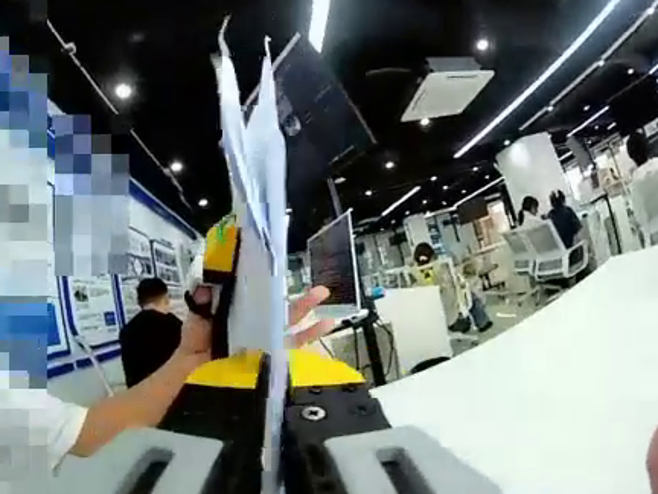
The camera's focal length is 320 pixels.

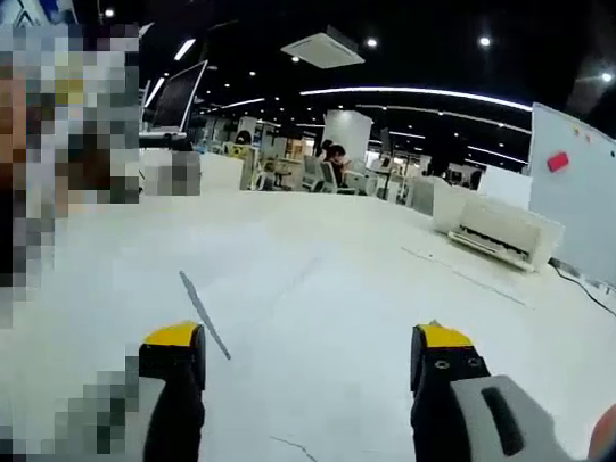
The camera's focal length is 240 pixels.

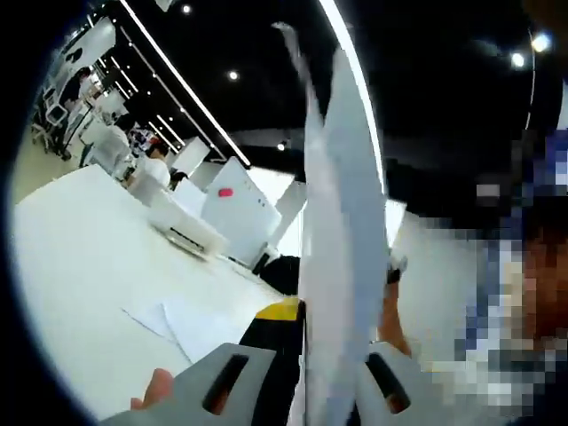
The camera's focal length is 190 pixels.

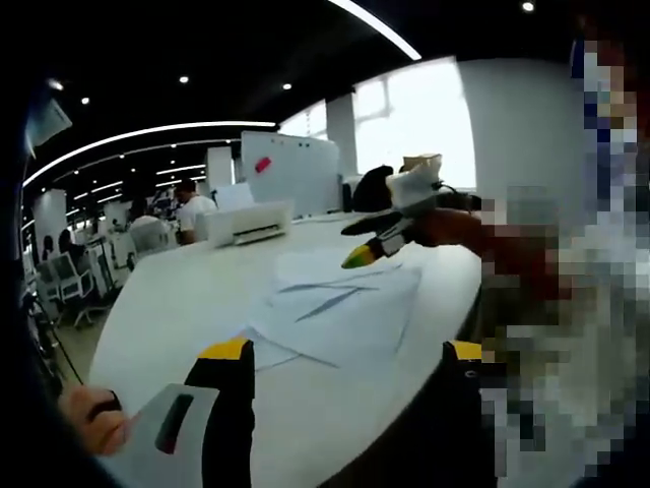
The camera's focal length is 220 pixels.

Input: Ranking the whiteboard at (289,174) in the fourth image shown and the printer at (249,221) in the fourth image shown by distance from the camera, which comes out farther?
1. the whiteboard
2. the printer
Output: 1
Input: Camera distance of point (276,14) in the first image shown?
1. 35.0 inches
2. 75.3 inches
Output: 2
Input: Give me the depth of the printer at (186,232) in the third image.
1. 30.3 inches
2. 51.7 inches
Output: 1
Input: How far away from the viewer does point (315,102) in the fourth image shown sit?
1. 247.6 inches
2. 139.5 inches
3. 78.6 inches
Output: 2
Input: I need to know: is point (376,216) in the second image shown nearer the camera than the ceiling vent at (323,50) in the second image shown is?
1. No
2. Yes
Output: 2
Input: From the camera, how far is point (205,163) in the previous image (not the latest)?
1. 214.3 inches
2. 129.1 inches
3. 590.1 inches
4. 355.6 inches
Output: 1
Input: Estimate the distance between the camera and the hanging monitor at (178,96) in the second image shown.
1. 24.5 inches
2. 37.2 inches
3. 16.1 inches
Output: 1
